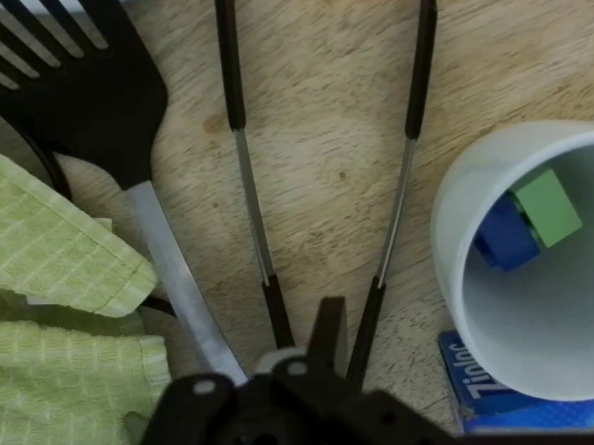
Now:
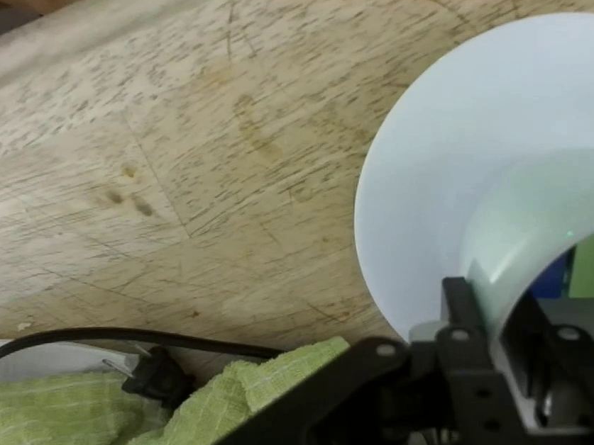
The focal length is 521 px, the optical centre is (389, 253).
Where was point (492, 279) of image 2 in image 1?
moved
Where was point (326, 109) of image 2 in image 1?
out of view
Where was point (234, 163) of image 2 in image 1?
out of view
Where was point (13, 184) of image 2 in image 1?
out of view
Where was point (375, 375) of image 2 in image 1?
on the gripper
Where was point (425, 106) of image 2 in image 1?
out of view
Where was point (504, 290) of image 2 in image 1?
moved
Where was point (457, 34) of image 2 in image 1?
out of view
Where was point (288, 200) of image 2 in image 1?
out of view
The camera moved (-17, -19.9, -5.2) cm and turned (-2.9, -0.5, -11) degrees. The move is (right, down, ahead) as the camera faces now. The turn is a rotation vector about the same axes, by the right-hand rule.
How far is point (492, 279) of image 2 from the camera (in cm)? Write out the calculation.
In image 1: it moved, so can't triangulate
Depth ≈ 15.1 cm
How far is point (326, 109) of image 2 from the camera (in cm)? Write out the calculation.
In image 1: out of view, so can't triangulate
Depth ≈ 22.4 cm
